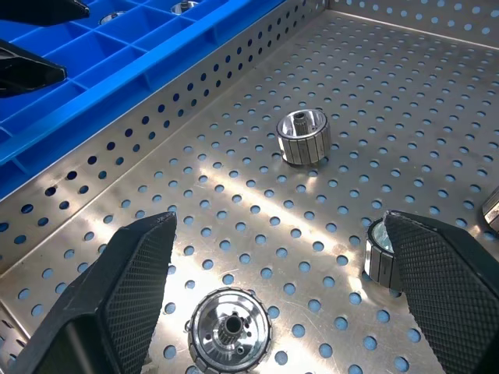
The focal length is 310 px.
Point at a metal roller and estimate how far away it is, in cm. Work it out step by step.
Pixel: (304, 136)
Edges: (299, 110), (310, 164)
Span in the image = √((310 − 299)² + (164 − 110)²) = 55 px
True span ≈ 4.1 cm
Distance from the camera = focal length × true span / span in the image = 310 × 4.1 / 55 = 23.1 cm
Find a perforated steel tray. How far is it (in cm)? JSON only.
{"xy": [269, 227], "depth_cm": 20.2}
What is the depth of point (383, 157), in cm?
23.0
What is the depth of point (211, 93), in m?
0.28
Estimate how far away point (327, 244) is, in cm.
19.2
